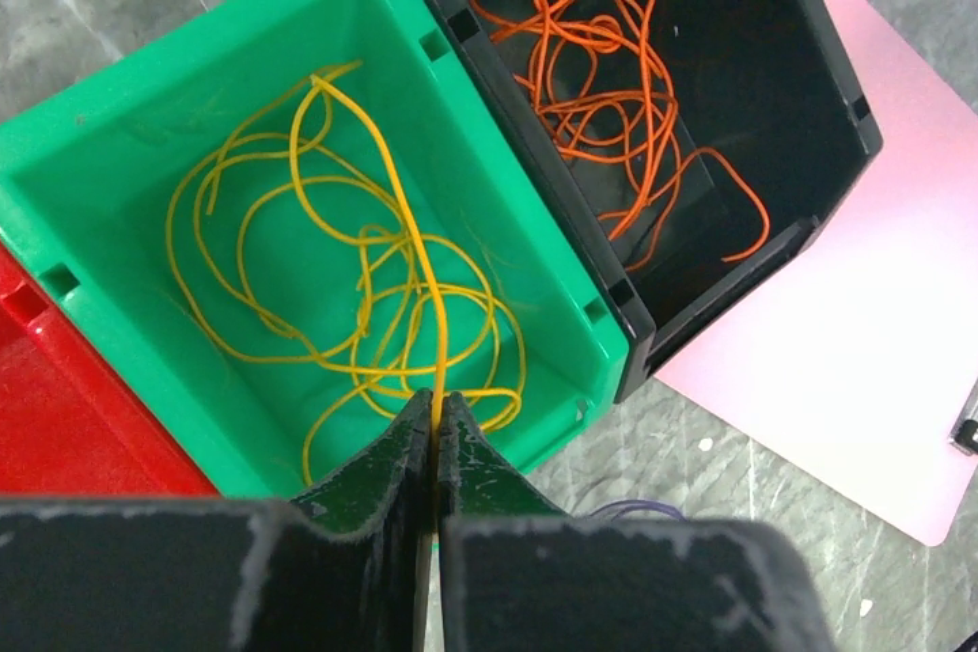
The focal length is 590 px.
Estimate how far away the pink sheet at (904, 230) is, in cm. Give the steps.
Physical span ≈ 21.8 cm
Endpoints: (797, 465), (963, 102)
Span in pixels = √((963 - 797)² + (465 - 102)²) = 399 px
Distance = focal length × physical span / span in pixels = 590 × 21.8 / 399 = 32.2 cm
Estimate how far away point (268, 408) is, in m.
0.226
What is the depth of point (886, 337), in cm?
31.9
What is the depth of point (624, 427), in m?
0.279
